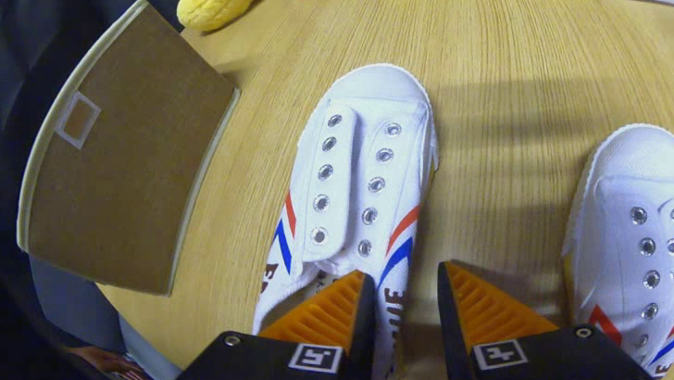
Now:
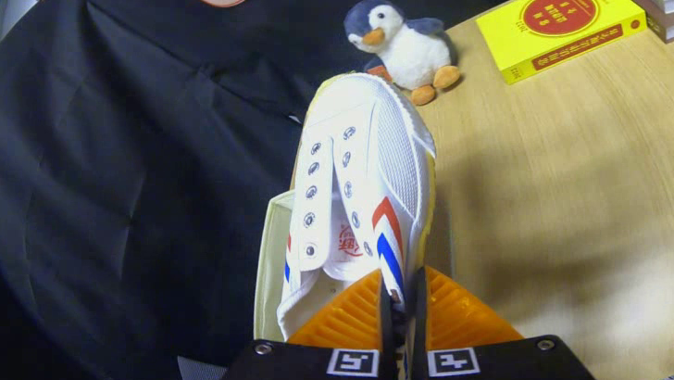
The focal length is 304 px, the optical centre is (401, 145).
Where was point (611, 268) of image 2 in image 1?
hidden
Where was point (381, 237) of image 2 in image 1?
moved
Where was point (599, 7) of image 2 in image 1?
out of view
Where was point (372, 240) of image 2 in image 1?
moved
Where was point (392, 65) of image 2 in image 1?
out of view
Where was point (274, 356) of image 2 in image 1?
on the gripper
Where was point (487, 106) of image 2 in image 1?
[343, 5]
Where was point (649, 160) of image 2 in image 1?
[502, 98]
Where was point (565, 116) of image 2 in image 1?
[416, 25]
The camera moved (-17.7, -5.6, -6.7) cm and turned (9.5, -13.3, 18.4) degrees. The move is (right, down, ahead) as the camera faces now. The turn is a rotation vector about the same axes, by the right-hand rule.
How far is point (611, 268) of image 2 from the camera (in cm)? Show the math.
Match in image 1: hidden, so can't triangulate
Depth by eye ≈ 23.8 cm
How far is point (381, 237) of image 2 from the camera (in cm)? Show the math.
Match in image 1: it moved, so can't triangulate
Depth by eye ≈ 12.4 cm
